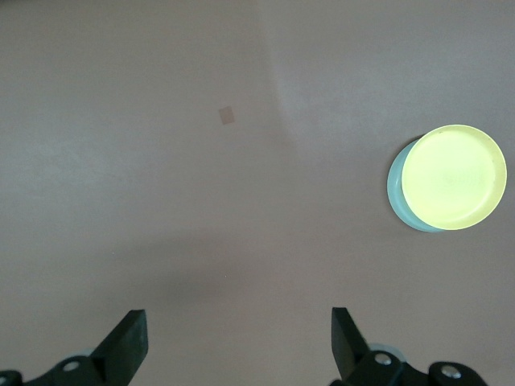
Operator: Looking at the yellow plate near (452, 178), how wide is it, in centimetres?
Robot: 17.6
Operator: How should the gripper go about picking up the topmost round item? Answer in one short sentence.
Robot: Grip it gently by the rim and lift it straight up so that the item beneath isn't dragged along.
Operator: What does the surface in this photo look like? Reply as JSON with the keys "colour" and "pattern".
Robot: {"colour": "greyish beige", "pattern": "mostly plain"}
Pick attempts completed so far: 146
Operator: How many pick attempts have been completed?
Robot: 146 pick attempts
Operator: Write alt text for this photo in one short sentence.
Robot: A pale yellow round dish overlaps a light blue one on a plain surface, with black gripper fingers at the bottom edge.
